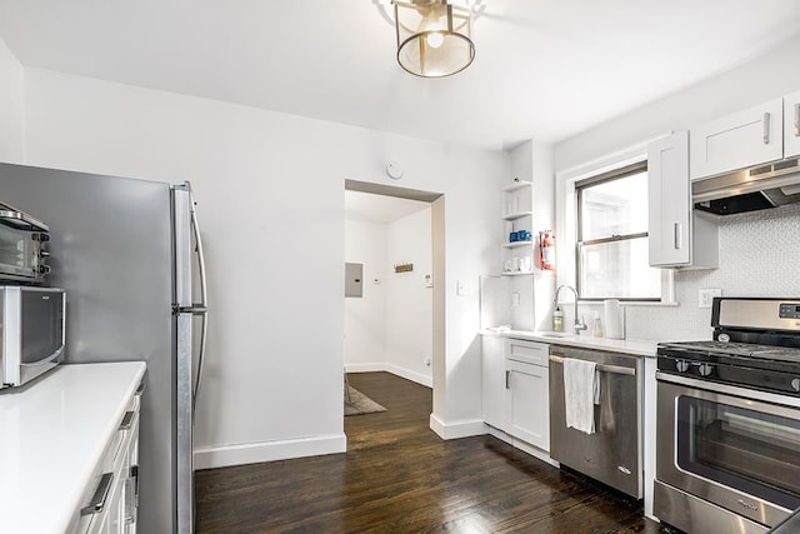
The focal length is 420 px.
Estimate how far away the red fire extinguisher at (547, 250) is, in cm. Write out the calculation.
Edge pixels: (547, 230), (547, 270)
Actual size: about 33.7 cm
Size in pixels = 270 - 230 = 40 px
Distance = focal length * actual size / size in pixels = 420 * 33.7 / 40 = 353.9 cm
